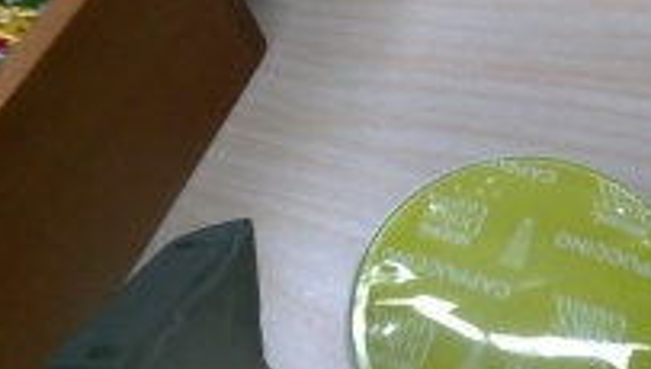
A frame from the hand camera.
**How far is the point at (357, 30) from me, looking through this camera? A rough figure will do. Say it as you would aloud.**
One hundred ninety-two millimetres

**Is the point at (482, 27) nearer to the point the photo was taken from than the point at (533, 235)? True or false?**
False

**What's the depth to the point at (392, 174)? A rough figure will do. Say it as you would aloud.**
One hundred sixty-five millimetres

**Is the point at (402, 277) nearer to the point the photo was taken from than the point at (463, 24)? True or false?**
True

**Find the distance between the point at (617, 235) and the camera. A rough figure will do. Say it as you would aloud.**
One hundred two millimetres

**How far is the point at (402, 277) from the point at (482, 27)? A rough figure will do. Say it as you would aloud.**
Ninety-six millimetres

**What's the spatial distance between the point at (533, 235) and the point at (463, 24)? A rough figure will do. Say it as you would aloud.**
Ninety-three millimetres

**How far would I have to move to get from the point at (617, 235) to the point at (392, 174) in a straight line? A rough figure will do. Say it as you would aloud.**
Seventy millimetres

